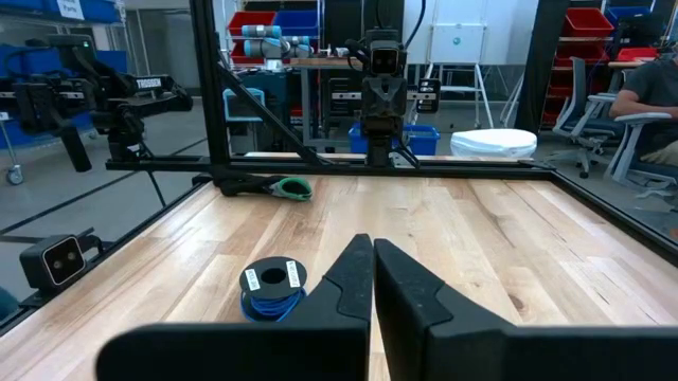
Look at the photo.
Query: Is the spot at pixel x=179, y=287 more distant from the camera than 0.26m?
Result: yep
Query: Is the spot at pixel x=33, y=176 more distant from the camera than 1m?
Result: yep
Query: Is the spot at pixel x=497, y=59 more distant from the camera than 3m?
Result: yep
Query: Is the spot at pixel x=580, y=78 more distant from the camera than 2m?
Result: yep
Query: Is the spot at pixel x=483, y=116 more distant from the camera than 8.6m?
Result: nope
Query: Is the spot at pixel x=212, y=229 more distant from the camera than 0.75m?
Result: nope
